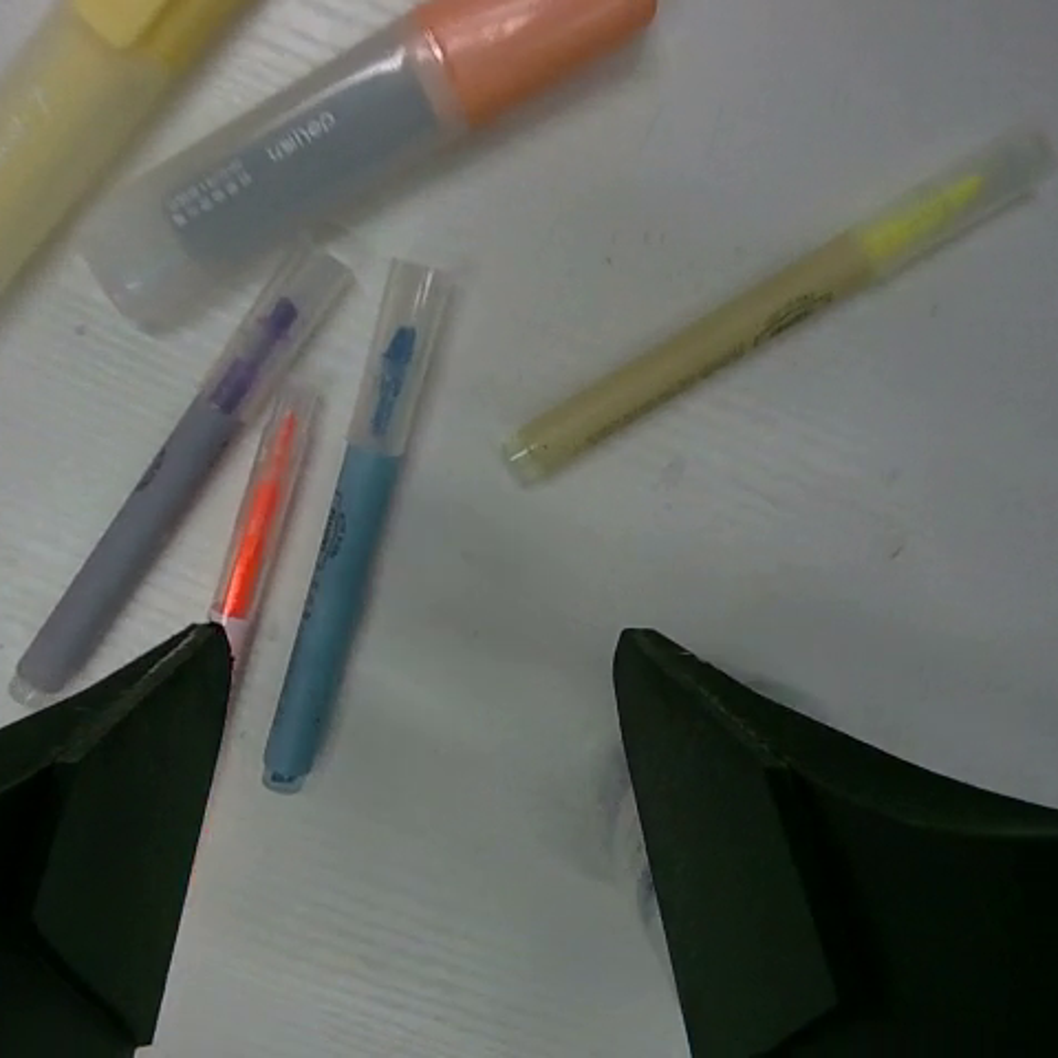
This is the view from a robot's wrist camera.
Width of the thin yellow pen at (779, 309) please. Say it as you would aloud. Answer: One centimetre
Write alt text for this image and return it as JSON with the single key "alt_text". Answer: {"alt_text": "Colourful capped pens and markers on a pale tabletop, seen between two dark gripper fingers."}
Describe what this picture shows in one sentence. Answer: Several capped pens and markers in different colours lie scattered on a pale surface, with two dark gripper fingers reaching in from the bottom corners.
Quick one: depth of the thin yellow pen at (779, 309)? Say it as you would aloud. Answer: Seventeen centimetres
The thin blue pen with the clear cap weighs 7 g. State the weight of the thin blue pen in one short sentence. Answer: The thin blue pen weighs 7 g.
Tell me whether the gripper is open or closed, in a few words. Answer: It is open.
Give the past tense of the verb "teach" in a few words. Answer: It is "taught".
